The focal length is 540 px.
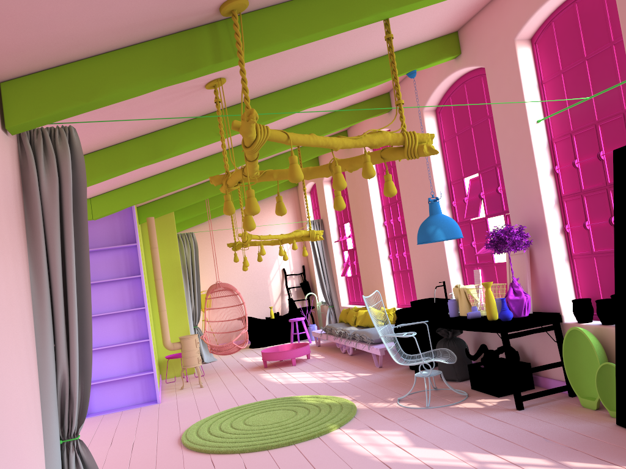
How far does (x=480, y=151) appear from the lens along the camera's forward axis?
6.66m

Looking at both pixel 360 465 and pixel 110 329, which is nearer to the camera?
pixel 360 465

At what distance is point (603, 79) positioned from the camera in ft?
15.6

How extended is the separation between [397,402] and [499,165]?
295 cm

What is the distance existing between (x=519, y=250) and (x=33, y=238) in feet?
15.0

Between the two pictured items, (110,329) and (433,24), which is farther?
(110,329)

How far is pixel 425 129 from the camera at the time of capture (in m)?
7.45

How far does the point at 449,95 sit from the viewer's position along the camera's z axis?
7136mm

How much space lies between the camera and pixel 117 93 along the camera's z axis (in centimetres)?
337

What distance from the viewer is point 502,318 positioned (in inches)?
207

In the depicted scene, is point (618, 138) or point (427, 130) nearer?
point (618, 138)

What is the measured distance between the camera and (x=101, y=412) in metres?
7.76

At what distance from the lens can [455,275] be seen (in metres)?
7.35

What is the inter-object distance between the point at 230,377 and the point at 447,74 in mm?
5862

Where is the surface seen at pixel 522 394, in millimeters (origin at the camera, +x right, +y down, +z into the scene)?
(2161, 1581, 5579)

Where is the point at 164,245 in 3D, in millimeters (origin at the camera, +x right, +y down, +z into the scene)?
(-2780, 95, 10165)

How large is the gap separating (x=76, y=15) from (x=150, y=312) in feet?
23.0

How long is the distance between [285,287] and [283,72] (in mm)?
9232

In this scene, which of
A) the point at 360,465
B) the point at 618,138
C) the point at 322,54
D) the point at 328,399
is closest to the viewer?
the point at 360,465

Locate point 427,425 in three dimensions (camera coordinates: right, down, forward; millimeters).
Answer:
(1058, 1714, 5030)

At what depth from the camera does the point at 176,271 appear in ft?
33.4

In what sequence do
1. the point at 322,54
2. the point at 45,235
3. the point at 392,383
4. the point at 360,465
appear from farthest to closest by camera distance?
1. the point at 392,383
2. the point at 322,54
3. the point at 360,465
4. the point at 45,235

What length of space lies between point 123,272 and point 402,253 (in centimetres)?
448
